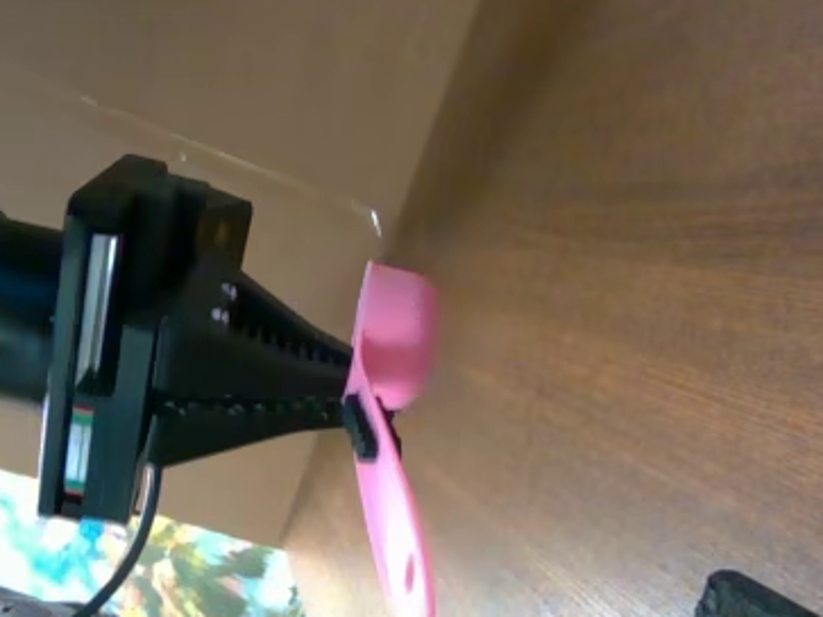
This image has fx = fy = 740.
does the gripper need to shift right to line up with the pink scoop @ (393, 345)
Yes.

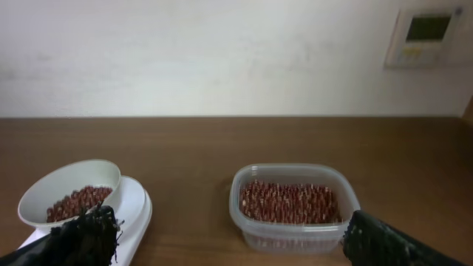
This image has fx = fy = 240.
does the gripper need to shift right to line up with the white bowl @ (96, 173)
No.

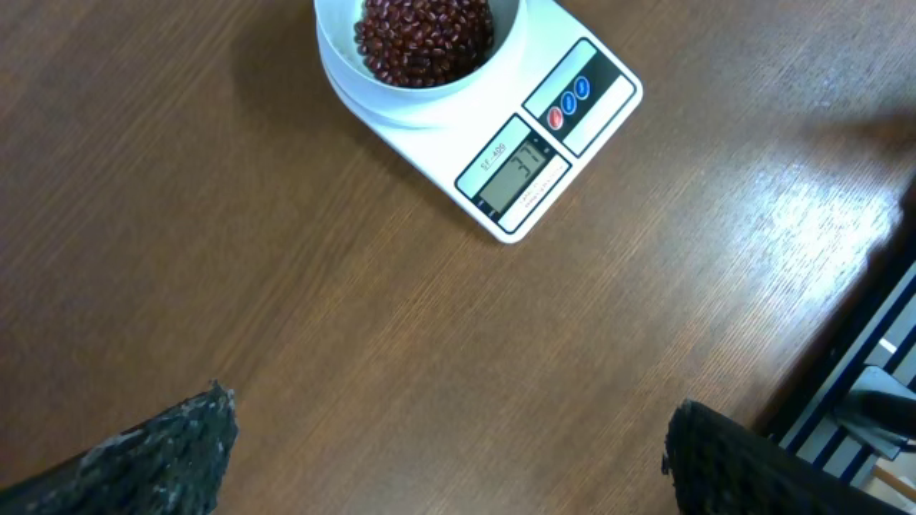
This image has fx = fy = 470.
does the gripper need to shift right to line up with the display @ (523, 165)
Yes.

